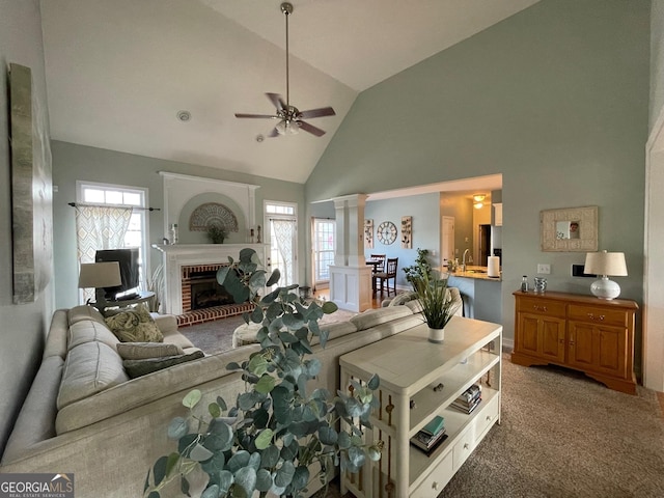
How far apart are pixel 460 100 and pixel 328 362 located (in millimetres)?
4168

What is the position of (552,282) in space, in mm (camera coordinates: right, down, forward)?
(2685, 411, 3281)

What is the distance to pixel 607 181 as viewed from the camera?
115 inches

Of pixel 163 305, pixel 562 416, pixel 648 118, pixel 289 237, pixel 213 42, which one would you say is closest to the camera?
pixel 562 416

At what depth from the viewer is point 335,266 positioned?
5.94m

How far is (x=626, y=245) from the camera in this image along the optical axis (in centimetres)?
284

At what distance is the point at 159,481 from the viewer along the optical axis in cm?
64

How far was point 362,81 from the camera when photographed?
15.9 feet

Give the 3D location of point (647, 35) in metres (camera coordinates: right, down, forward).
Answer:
(3.14, -2.12, 2.68)

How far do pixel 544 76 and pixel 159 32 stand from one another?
4689 mm

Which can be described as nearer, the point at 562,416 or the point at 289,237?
the point at 562,416

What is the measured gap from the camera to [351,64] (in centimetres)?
433

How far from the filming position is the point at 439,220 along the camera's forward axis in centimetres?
666

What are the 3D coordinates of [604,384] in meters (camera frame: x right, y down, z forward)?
(2.66, 1.32, 2.63)

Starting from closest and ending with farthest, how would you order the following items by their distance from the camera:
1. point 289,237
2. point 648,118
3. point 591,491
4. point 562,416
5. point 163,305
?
1. point 591,491
2. point 562,416
3. point 648,118
4. point 163,305
5. point 289,237

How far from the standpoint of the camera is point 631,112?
2764 millimetres

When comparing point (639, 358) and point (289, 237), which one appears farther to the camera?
point (289, 237)

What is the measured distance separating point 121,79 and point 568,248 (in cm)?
598

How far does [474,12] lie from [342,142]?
2.93m

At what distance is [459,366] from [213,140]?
5046mm

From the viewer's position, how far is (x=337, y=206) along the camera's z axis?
5930mm

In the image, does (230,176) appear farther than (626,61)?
Yes

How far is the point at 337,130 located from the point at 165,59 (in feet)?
10.7
